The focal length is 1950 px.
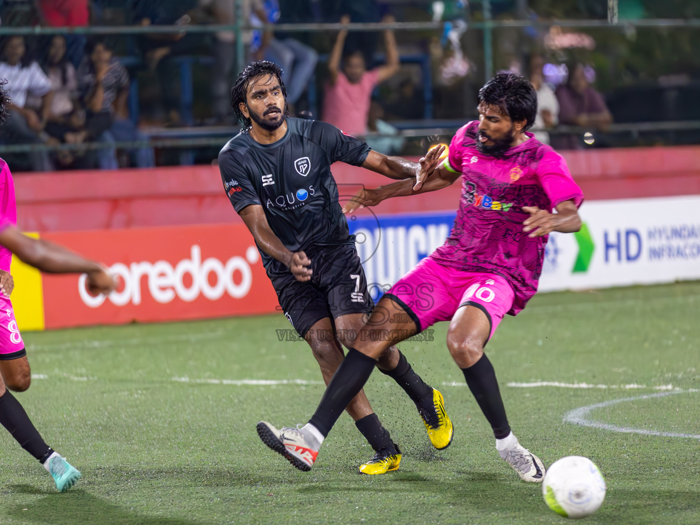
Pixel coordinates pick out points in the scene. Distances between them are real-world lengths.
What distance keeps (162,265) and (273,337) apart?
7.73ft

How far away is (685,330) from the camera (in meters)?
17.6

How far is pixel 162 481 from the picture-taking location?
933 cm

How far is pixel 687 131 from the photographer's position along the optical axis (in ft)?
98.0

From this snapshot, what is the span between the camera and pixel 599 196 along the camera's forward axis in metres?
28.3

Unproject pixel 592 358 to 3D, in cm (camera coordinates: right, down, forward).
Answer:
(192, 76, 1546)

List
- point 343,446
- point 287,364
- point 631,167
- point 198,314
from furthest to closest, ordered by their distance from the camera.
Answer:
point 631,167
point 198,314
point 287,364
point 343,446

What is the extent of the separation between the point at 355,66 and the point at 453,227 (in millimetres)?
16148

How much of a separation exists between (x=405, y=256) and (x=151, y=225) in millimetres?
3868

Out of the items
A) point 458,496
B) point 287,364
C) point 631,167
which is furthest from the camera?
point 631,167

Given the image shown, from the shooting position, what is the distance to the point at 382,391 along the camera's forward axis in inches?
531

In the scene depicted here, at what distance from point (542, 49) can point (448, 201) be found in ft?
11.2

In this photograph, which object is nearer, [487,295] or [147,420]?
[487,295]

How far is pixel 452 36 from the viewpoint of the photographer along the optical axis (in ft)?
89.3

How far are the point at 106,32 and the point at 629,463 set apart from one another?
604 inches

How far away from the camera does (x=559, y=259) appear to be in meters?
22.9

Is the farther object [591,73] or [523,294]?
[591,73]

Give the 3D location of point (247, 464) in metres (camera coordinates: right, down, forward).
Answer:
(-0.52, 1.02, 9.90)

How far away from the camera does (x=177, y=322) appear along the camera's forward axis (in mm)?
20505

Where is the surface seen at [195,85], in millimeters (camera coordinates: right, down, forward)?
(-1960, -2250, 24786)

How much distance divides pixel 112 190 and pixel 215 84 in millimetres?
2077

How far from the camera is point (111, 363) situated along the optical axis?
16.3 m
